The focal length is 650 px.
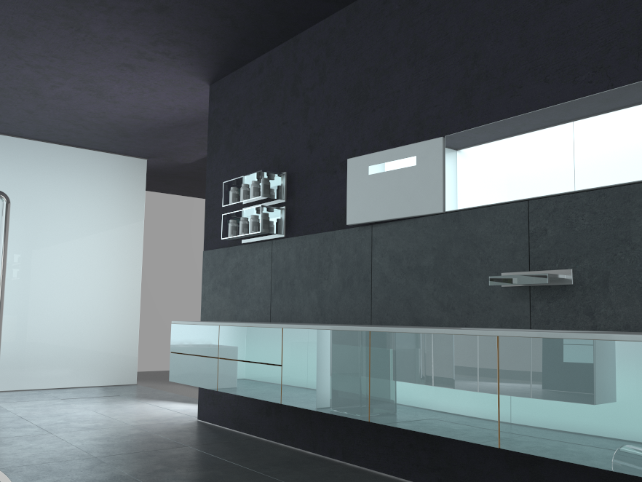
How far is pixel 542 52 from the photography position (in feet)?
12.9

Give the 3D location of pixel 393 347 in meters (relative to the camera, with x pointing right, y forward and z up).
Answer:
(0.41, 3.68, -0.61)

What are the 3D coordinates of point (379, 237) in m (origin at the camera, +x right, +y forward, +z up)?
(0.45, 4.93, 0.02)

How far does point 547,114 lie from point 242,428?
164 inches

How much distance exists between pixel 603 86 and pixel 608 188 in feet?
1.93

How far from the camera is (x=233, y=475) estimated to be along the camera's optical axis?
460cm

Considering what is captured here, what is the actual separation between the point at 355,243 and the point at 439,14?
1814 millimetres

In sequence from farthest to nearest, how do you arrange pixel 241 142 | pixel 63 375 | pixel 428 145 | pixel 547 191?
pixel 63 375 → pixel 241 142 → pixel 428 145 → pixel 547 191

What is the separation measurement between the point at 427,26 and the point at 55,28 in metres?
3.55

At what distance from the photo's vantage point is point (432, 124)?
4.62 metres

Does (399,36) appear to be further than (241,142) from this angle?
No

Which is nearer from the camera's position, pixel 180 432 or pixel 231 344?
pixel 231 344

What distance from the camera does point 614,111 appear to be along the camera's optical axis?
3489 mm

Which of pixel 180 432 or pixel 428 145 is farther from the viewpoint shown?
pixel 180 432

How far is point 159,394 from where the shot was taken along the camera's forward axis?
9.35 m

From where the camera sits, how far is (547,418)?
2.87m

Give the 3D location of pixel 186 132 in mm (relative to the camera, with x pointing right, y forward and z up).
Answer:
(-1950, 9413, 1579)

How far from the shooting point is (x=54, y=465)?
4842 millimetres

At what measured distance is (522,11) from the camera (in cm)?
408

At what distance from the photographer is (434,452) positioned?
4.34 metres

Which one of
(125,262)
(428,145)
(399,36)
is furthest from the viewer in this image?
(125,262)

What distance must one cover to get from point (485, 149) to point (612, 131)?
86 cm

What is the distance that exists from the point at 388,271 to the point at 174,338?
2291 millimetres
